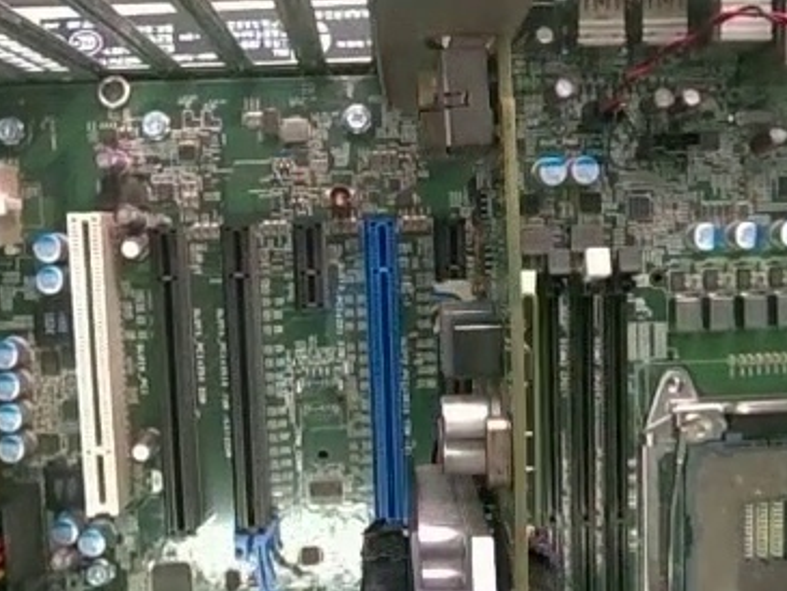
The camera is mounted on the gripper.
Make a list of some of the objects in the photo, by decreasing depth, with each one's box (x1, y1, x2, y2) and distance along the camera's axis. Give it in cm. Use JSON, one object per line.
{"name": "black memory slot", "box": [530, 276, 563, 526], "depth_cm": 25.2}
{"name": "black memory slot", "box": [153, 229, 209, 535], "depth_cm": 25.0}
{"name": "blue expansion slot", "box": [362, 216, 410, 522], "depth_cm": 24.5}
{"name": "black memory slot", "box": [222, 226, 272, 528], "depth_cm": 24.2}
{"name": "white expansion slot", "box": [67, 214, 132, 516], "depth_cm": 23.6}

